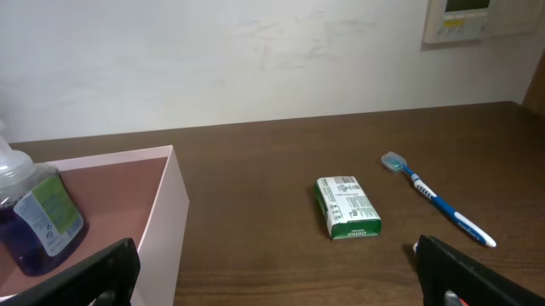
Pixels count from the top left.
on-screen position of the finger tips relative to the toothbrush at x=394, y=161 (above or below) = below
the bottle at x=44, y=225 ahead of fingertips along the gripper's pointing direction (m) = 0.157
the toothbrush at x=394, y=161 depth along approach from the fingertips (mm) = 306
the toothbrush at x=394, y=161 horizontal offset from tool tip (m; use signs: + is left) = -0.188
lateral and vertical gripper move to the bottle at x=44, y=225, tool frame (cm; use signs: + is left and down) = +24.0, +12.0
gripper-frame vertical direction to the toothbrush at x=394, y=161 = down
